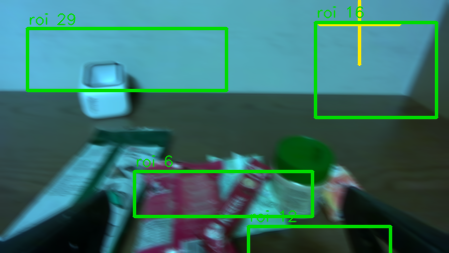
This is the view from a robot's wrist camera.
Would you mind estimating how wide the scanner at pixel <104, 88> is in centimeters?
Around 8.9 centimeters.
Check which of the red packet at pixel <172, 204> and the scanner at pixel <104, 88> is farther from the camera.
The scanner.
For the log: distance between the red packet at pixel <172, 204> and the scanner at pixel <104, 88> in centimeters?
Around 31.6 centimeters.
